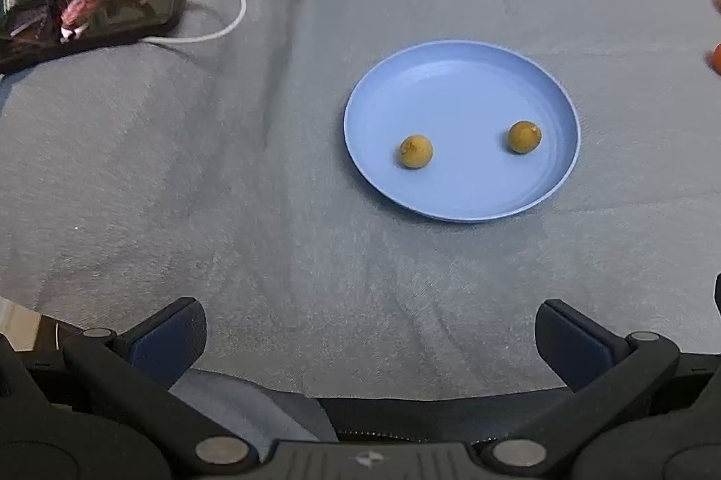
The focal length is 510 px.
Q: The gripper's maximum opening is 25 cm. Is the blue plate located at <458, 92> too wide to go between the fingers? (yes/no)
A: no
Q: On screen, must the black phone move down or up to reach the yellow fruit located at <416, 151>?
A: down
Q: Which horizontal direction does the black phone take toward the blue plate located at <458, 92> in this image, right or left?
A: right
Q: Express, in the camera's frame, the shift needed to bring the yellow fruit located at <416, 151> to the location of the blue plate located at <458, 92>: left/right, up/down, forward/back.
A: 4.3 cm right, 5.7 cm up, 5.4 cm forward
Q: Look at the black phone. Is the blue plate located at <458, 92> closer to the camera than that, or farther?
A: farther
